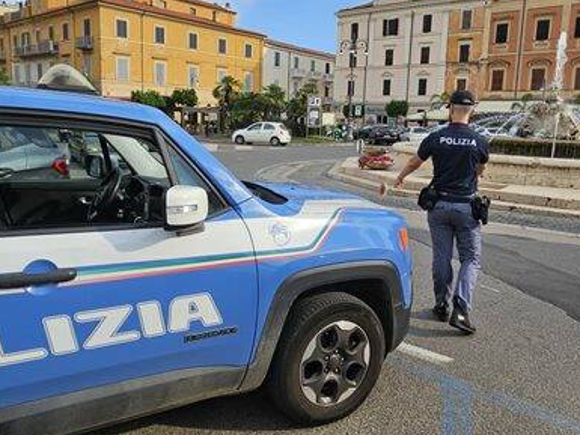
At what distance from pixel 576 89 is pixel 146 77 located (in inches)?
1546

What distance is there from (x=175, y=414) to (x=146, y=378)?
81 centimetres

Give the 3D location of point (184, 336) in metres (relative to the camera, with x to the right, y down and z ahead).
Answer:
(-0.47, 0.53, 2.28)

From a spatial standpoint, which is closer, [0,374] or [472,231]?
[0,374]

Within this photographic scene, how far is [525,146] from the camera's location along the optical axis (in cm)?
1448

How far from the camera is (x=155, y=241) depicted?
7.11 feet

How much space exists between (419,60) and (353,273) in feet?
184

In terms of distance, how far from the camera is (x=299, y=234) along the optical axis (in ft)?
8.56

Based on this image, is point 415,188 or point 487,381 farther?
point 415,188

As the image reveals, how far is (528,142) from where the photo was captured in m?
14.4

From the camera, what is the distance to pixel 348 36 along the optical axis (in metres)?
59.4

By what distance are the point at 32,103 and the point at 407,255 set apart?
2.24 metres

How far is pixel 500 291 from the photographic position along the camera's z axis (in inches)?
214

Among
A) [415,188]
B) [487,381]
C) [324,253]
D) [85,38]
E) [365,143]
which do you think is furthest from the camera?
[85,38]

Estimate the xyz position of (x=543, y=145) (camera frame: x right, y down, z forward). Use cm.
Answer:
(696, -201, 1414)

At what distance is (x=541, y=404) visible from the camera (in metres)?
3.26

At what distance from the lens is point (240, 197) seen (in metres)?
2.53

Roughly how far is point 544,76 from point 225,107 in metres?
29.2

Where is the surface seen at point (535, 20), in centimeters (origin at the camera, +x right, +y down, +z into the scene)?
(2195, -1770, 4546)

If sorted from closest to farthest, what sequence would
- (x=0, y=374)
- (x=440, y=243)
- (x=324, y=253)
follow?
(x=0, y=374) → (x=324, y=253) → (x=440, y=243)

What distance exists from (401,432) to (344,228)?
118cm

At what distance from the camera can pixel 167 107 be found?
47.4 meters

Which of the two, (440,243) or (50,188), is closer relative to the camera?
(50,188)
